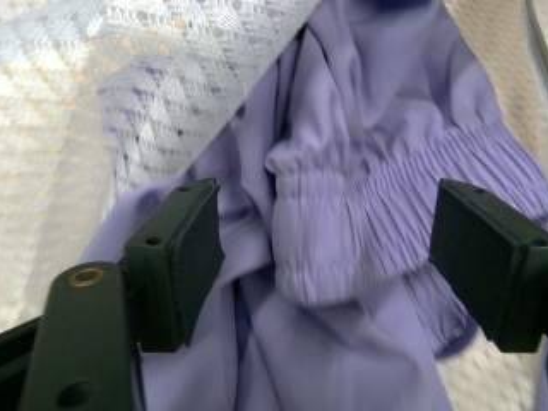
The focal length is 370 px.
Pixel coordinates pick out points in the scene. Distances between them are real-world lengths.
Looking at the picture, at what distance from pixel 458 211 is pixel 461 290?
0.054ft

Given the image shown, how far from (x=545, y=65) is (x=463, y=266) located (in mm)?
194

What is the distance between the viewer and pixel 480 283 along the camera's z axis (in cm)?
6.8

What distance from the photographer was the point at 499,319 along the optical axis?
62 millimetres

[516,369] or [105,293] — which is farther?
[516,369]

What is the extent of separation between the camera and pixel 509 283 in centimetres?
6.1

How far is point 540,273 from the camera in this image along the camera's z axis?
5.9 cm

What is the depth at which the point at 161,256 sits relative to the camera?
6.5 centimetres

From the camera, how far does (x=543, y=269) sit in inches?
2.32

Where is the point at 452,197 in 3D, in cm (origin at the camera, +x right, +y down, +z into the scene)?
(3.9, -0.2, 7.8)

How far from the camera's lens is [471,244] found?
7.1 centimetres

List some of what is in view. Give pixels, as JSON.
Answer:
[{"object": "purple garment", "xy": [341, 240]}]

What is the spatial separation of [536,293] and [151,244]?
0.067m

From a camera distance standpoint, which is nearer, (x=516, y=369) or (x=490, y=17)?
(x=516, y=369)

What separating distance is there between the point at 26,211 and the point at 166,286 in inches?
4.28

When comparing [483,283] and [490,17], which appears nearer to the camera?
[483,283]

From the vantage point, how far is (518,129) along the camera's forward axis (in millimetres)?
187

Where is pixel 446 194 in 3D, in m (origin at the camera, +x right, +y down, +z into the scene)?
(0.038, -0.002, 0.080)
